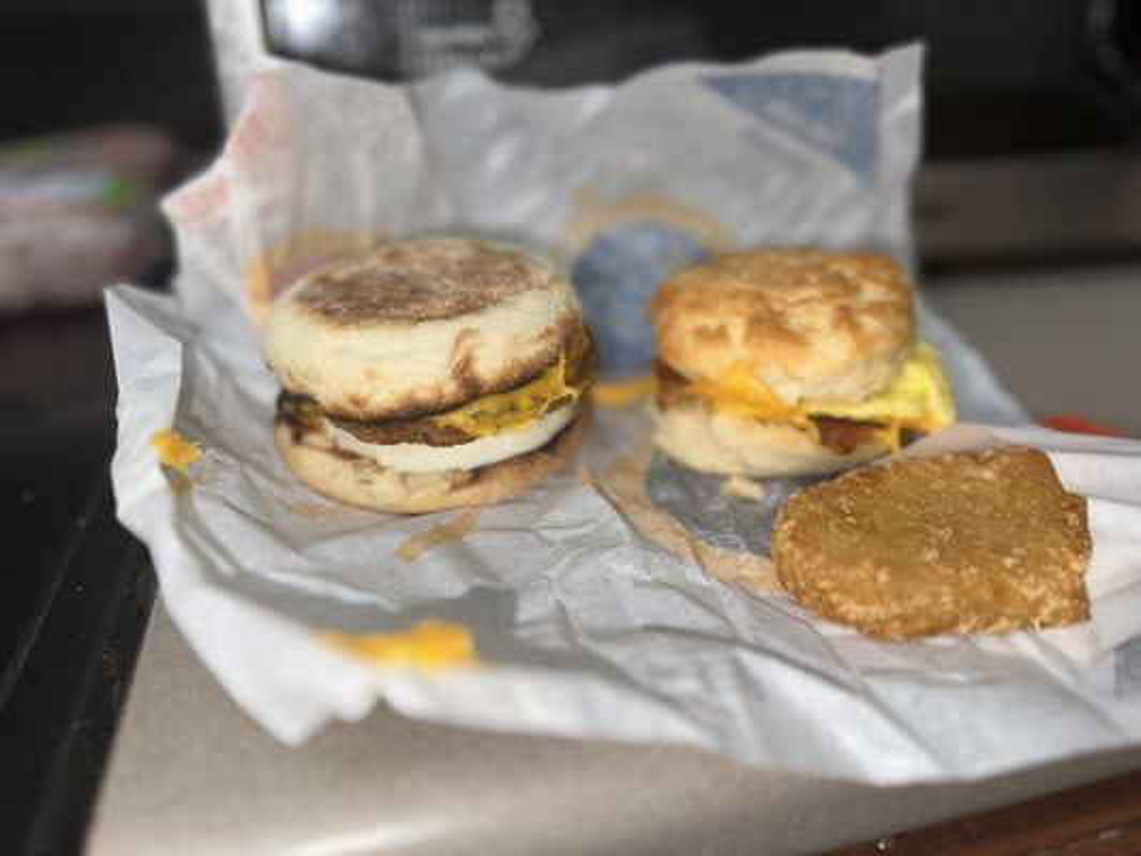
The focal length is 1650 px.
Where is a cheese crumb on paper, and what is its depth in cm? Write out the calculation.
Pixel: (409, 645)
Opposite edges: (317, 638), (474, 647)
Apparent size = sqrt((474 - 317)^2 + (647 - 638)^2) = 157 px
Actual size ≈ 4.0 cm
Depth = focal length * actual size / apparent size = 1650 * 4.0 / 157 = 42.0 cm
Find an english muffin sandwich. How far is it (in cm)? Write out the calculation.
Pixel: (431, 373)
Opposite edges: (281, 394), (594, 360)
Apparent size = sqrt((594 - 281)^2 + (394 - 360)^2) = 315 px
Actual size ≈ 9.9 cm
Depth = focal length * actual size / apparent size = 1650 * 9.9 / 315 = 51.9 cm
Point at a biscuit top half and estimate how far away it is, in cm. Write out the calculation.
Pixel: (790, 322)
Opposite edges: (651, 317), (913, 326)
Apparent size = sqrt((913 - 651)^2 + (326 - 317)^2) = 262 px
Actual size ≈ 8.6 cm
Depth = focal length * actual size / apparent size = 1650 * 8.6 / 262 = 54.2 cm
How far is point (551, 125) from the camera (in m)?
0.618
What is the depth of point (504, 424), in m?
0.513
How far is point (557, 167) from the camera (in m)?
0.627
